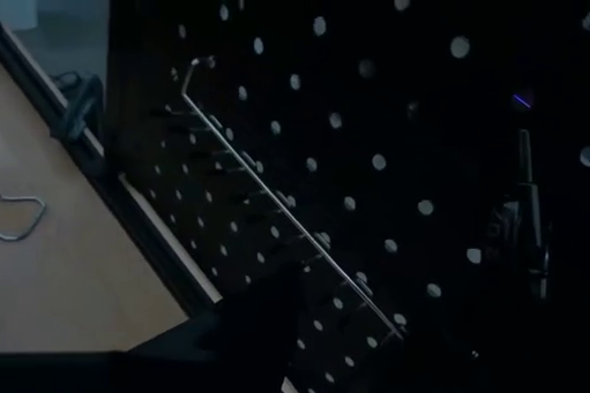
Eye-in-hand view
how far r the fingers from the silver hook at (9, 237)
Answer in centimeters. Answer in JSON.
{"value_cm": 37.2}
